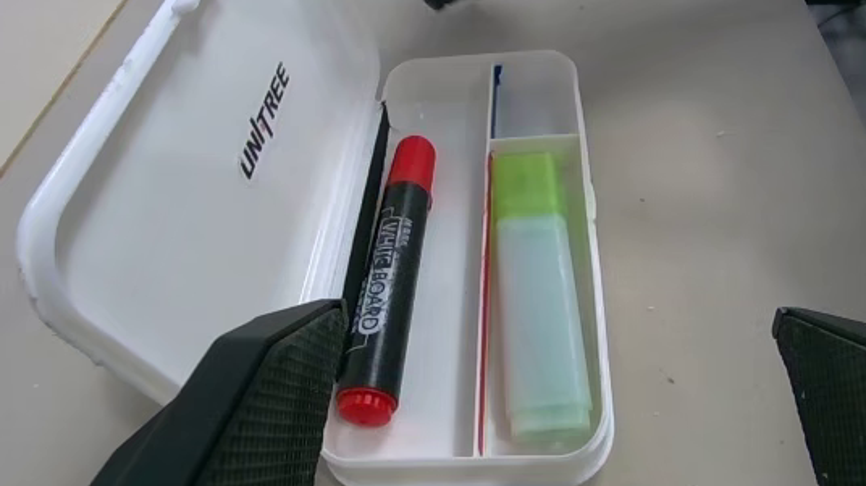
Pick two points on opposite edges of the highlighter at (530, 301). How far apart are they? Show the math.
Physical size ≈ 2.6 cm
Edges: (498, 305), (577, 297)
Size in the image = √((577 − 498)² + (305 − 297)²) = 79 px
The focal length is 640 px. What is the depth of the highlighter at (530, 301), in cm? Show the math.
Depth = focal length × physical size / size in the image = 640 × 2.6 / 79 = 21.1 cm
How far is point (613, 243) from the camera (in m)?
0.228
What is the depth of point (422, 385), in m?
0.196
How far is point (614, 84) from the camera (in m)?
0.280
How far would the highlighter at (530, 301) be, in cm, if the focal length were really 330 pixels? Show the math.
Depth = focal length × physical size / size in the image = 330 × 2.6 / 79 = 10.9 cm
